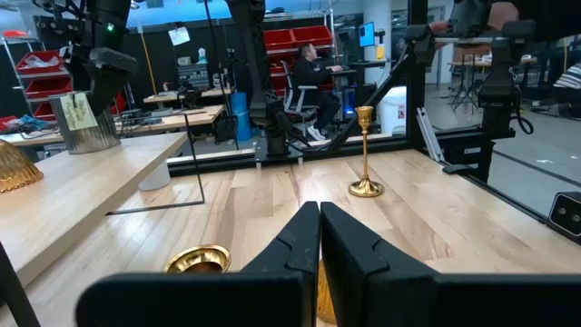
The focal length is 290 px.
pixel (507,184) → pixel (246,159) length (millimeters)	2260
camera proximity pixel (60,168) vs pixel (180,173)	pixel (60,168)
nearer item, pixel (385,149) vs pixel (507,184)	pixel (385,149)
